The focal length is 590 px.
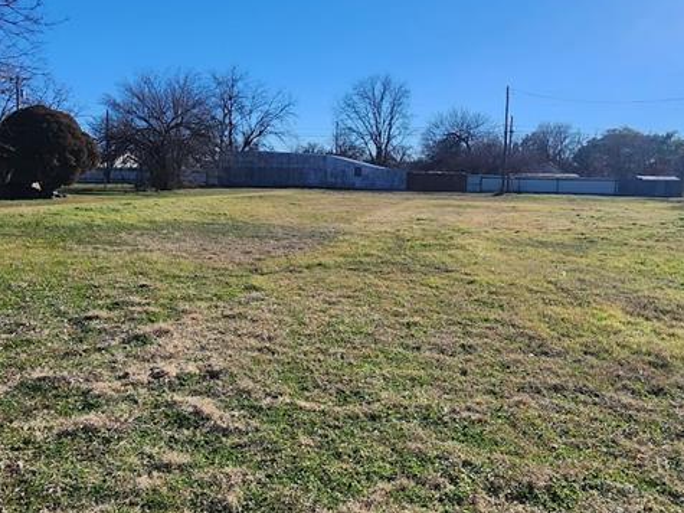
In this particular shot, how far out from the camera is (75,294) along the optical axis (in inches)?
294

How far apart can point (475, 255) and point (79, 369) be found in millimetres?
8049

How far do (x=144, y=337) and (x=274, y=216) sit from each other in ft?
44.1

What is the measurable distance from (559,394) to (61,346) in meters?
4.33

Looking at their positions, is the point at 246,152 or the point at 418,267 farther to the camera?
the point at 246,152

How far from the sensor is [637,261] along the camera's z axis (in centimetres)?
1105

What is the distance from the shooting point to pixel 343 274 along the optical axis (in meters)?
9.20

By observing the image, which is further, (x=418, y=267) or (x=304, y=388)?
(x=418, y=267)

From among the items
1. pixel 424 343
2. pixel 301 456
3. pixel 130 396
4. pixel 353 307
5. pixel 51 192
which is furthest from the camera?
pixel 51 192

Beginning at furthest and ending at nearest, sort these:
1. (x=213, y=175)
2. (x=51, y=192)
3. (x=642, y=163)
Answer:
(x=642, y=163) > (x=213, y=175) > (x=51, y=192)

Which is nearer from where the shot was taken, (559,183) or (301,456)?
(301,456)

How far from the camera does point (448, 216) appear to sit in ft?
69.6

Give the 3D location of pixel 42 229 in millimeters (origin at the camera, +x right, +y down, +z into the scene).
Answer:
(-6573, -618, 13223)

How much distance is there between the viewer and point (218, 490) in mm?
3125

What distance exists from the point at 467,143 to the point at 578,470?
65082 millimetres

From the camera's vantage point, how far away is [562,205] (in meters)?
32.2

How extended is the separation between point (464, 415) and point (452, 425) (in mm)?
190

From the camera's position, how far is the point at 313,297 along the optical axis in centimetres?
756

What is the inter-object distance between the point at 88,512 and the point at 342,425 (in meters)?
1.58

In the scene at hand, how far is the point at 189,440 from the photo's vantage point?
3687 mm

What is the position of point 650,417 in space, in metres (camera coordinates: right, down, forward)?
(2.20, 1.13, 4.11)

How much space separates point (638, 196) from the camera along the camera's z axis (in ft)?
170

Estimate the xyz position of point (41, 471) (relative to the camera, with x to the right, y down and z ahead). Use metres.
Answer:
(-1.61, 1.16, 3.28)
